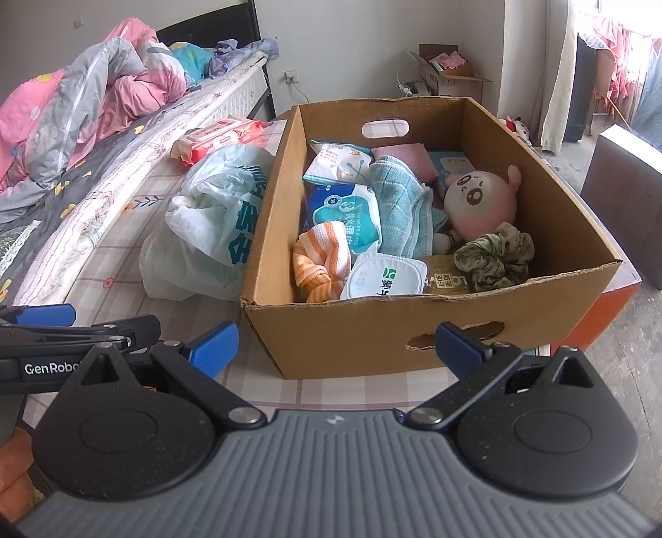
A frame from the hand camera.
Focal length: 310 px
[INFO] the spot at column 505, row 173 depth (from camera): 13 inches
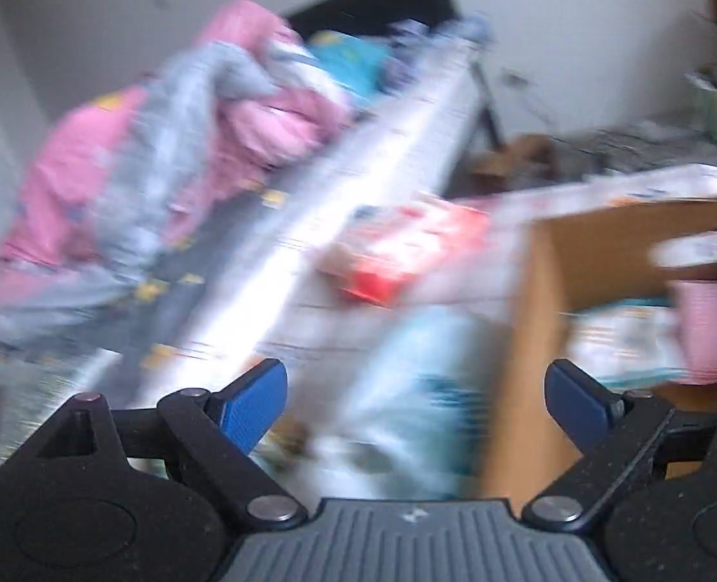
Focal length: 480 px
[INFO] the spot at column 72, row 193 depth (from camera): 45 inches
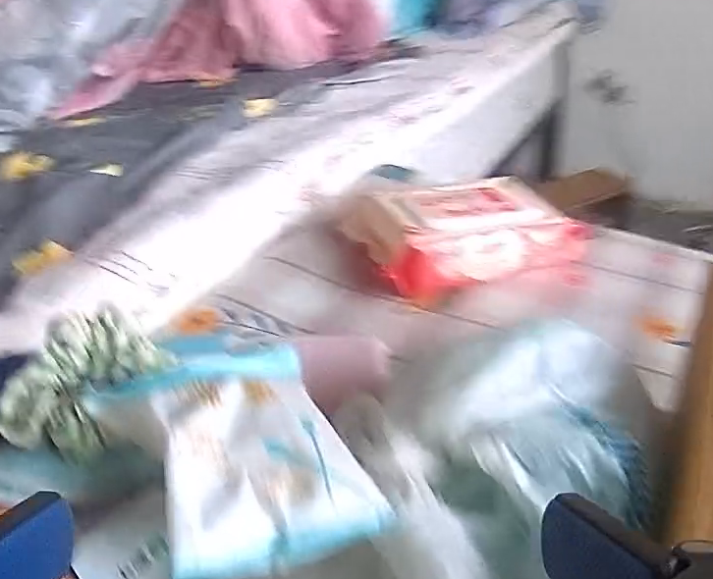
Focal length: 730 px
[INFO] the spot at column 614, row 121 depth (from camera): 77 inches
